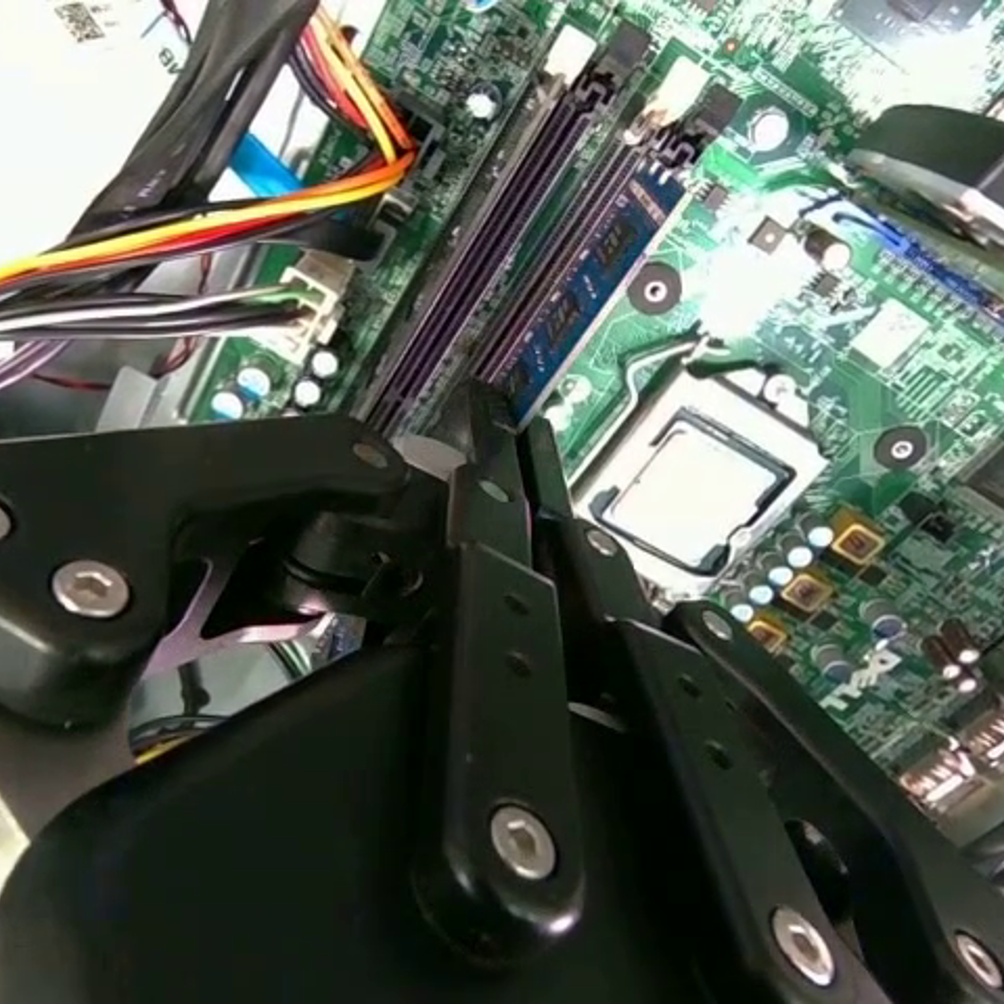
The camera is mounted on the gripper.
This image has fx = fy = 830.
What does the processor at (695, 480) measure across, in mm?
36 mm

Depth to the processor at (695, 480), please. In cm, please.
20.6 cm

